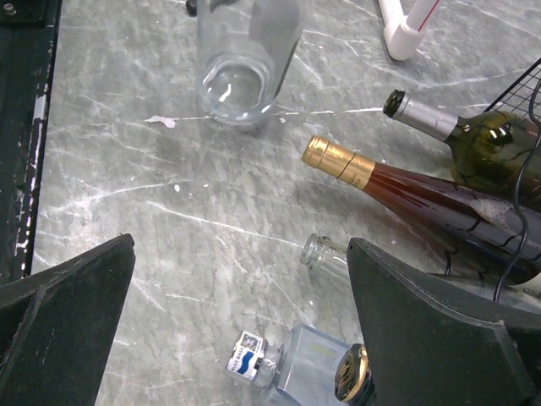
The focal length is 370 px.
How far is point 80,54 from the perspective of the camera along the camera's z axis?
41.9cm

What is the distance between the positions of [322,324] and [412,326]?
0.261m

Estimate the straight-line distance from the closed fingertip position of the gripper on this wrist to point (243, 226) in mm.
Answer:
215

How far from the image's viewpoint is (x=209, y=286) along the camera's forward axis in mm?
336

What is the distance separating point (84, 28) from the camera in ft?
1.426

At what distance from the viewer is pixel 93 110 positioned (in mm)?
391

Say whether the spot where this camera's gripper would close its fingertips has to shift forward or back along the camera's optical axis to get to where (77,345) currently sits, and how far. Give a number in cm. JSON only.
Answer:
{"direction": "back", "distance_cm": 4.7}

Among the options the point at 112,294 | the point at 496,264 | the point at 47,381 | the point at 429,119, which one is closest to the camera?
the point at 47,381

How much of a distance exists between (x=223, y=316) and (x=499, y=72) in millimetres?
470

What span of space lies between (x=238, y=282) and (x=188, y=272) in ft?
0.155

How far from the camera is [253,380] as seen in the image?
9.94 inches

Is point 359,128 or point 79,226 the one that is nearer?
point 79,226

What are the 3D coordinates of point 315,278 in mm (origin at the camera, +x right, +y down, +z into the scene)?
(42, 72, 352)

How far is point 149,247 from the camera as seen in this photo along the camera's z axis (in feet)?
1.120

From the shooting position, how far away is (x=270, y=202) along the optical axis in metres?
0.376

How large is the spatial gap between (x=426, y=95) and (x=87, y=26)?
0.427 meters

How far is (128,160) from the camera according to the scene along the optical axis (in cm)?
37.4

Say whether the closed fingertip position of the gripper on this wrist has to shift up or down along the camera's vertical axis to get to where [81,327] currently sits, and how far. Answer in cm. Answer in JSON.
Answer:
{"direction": "down", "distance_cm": 1.9}

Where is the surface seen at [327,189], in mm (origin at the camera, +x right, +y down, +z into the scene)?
(60, -15, 392)

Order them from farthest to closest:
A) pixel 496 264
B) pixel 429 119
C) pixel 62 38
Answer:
1. pixel 62 38
2. pixel 429 119
3. pixel 496 264

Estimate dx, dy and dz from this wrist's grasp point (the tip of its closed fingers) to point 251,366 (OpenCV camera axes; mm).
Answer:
(0, 94, 102)

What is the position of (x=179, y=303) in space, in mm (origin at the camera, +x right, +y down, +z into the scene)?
(-82, 90, 326)

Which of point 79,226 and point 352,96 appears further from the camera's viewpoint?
point 352,96

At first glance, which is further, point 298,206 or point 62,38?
point 62,38

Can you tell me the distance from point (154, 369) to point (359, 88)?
37.8 cm

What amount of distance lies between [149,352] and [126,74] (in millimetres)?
304

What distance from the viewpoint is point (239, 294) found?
13.25 inches
